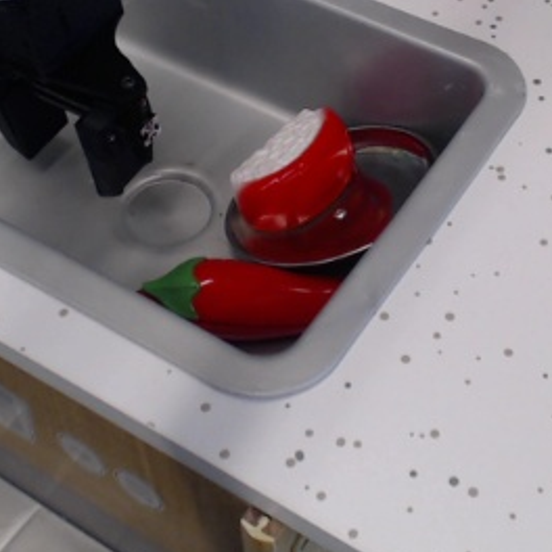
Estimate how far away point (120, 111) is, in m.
0.498
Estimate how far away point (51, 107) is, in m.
0.561
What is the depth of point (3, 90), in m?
0.531
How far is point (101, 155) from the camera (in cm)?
50.6
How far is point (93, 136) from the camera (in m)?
0.498
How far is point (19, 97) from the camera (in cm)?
54.2
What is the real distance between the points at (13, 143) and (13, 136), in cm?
0.5
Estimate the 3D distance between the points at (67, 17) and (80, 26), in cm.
0.9
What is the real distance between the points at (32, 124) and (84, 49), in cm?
7.1
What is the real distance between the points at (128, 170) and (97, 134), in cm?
4.1
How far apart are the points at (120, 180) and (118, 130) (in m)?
0.028
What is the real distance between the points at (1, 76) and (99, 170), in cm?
5.8
